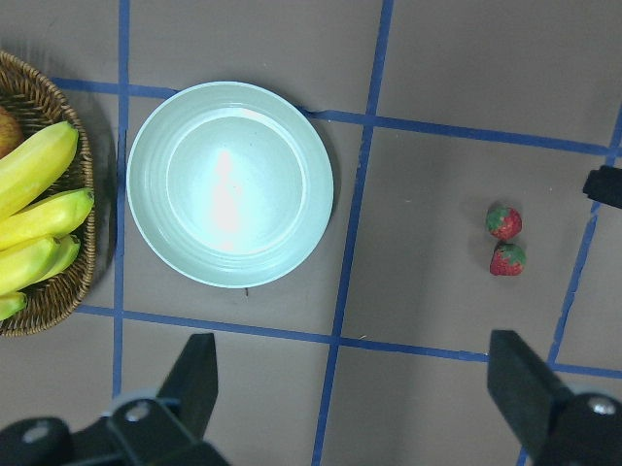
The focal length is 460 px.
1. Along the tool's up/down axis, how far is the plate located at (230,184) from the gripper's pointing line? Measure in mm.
up by 24 millimeters
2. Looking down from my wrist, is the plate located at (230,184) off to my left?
yes
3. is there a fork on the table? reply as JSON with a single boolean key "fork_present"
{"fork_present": false}
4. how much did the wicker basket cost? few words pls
can't tell from a photo
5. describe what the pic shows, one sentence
A top-down gripper view of a gray surface with a blue line grid, holding a pale green plate, two strawberries and, at the left edge, a wicker basket of bananas and another fruit.
